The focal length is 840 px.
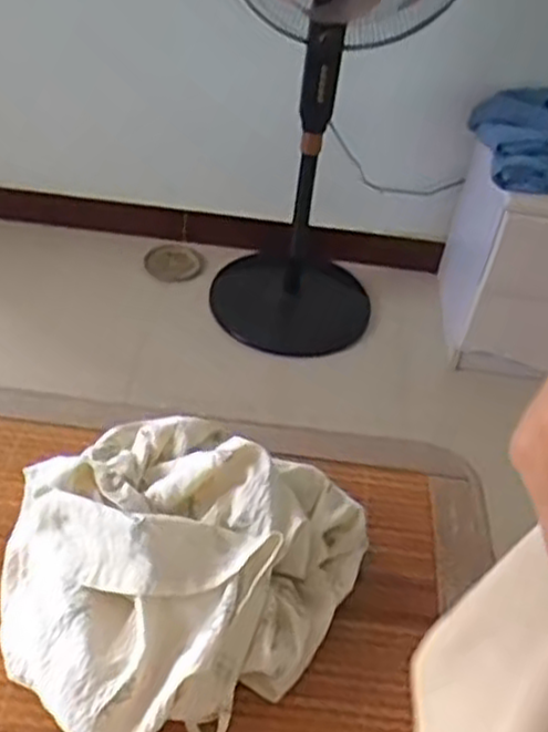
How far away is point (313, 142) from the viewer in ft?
5.554

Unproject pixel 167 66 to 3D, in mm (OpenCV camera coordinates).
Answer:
(-204, -573, 1603)

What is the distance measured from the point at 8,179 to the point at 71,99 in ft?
1.046

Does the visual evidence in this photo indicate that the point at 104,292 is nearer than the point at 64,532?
No

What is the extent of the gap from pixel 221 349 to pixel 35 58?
0.750 meters

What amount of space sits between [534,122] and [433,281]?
49.0 cm

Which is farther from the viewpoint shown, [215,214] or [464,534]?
[215,214]

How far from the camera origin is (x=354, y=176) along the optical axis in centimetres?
179.6

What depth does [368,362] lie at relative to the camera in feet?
6.028

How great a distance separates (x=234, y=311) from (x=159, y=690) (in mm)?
1155

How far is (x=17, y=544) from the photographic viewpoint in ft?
2.769

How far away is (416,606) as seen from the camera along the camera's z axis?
0.848 meters

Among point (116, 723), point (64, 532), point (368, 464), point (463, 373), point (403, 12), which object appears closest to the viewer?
point (116, 723)

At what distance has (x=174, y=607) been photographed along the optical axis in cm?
74.5

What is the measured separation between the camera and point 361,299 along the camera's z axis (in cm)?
196.6

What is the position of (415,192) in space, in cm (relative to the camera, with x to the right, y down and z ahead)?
(31.2, -38.3, 185.2)

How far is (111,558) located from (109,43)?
122.6cm

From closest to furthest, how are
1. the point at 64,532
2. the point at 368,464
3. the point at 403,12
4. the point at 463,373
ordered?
1. the point at 64,532
2. the point at 368,464
3. the point at 403,12
4. the point at 463,373

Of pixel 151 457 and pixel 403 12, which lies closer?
pixel 151 457

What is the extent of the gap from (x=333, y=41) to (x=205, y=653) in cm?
112.8

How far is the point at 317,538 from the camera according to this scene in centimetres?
84.2

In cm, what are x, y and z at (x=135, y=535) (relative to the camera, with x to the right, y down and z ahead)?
(-12.4, 15.2, 74.7)

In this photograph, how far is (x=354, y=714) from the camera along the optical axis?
0.764 m
